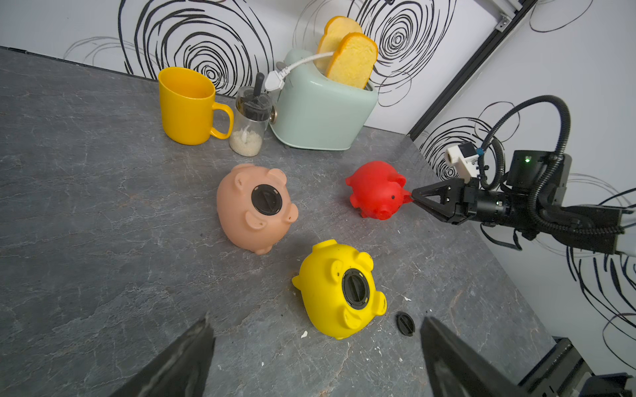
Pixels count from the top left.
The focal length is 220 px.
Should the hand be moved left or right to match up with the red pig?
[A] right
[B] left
[A]
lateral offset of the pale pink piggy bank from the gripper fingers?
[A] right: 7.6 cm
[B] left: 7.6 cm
[B]
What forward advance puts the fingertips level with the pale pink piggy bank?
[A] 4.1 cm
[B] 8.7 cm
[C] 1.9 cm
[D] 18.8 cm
[D]
